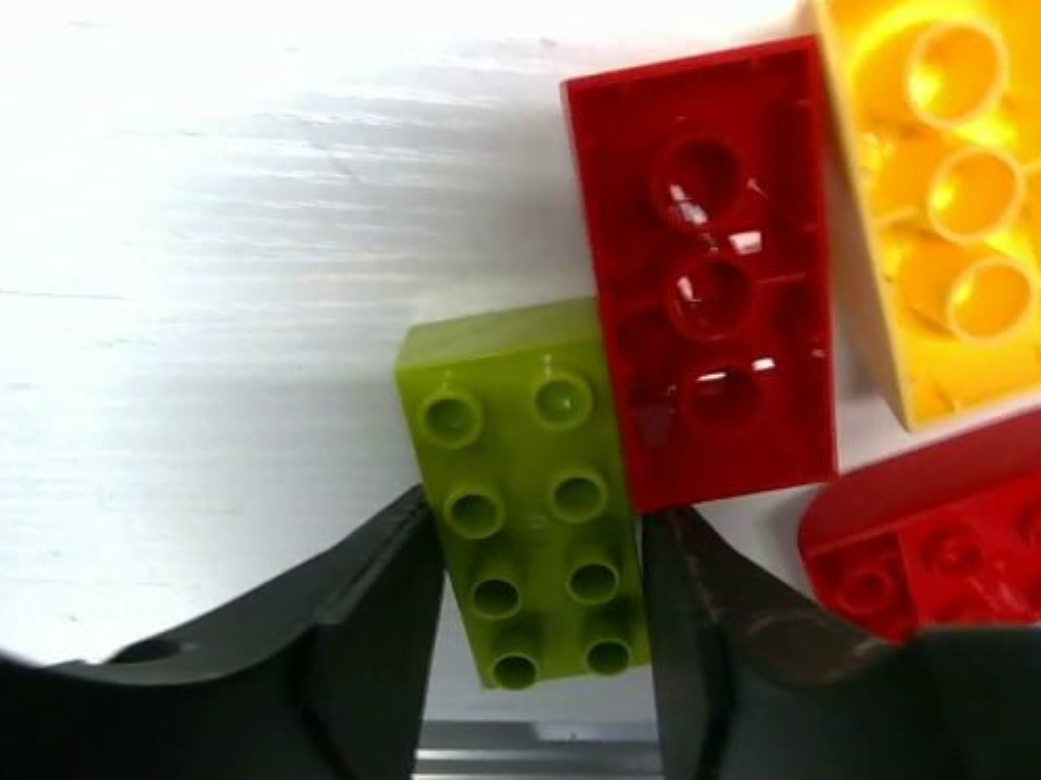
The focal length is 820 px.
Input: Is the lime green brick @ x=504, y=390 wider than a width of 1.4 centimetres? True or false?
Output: true
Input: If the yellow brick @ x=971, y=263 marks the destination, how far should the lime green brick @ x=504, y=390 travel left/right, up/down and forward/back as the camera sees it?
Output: right: 6.5 centimetres / up: 1.7 centimetres / back: 0.9 centimetres
